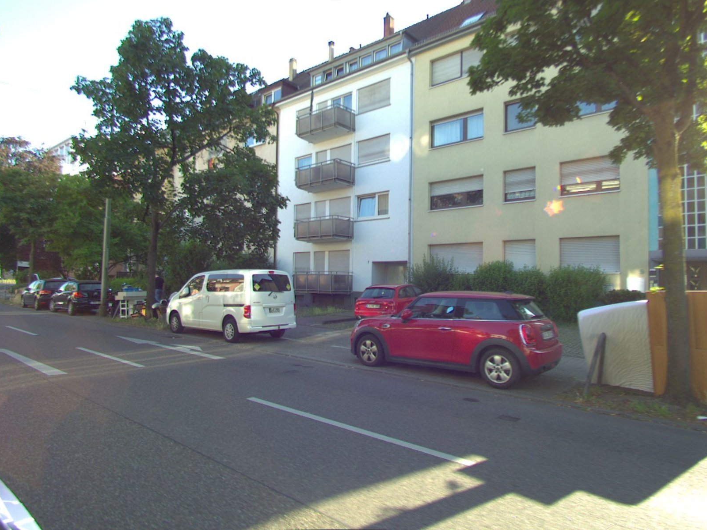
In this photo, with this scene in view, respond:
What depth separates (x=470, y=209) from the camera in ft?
61.2

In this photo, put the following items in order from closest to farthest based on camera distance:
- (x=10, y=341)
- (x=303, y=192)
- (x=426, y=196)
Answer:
(x=10, y=341) < (x=426, y=196) < (x=303, y=192)

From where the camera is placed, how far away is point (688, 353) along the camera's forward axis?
19.0 ft

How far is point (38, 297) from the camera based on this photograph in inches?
815

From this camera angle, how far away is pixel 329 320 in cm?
1745

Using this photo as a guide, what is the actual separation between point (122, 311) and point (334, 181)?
11230 millimetres

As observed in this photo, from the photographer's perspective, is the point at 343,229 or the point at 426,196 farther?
the point at 343,229

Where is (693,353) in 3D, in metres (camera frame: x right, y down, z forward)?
(4.35, 1.10, 5.80)

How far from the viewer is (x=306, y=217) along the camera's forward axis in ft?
82.7

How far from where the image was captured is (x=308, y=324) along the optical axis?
15832 millimetres

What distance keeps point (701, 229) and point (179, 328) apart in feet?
58.9

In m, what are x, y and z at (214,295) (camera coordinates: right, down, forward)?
(-3.66, 0.78, 11.44)

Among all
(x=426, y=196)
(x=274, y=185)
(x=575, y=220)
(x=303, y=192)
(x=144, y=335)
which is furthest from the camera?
(x=303, y=192)

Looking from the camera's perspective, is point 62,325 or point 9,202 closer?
point 62,325

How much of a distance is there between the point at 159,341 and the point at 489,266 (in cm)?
1194

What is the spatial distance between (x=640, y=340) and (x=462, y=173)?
43.6ft

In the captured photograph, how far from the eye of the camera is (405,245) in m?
20.8

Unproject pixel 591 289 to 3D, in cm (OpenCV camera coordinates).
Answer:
(774, 76, 1467)

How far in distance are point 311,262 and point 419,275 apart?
7.84 meters

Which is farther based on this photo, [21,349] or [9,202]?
[9,202]

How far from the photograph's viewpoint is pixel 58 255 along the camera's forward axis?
108ft

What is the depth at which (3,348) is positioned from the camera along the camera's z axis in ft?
29.7

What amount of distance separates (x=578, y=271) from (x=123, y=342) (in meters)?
14.3
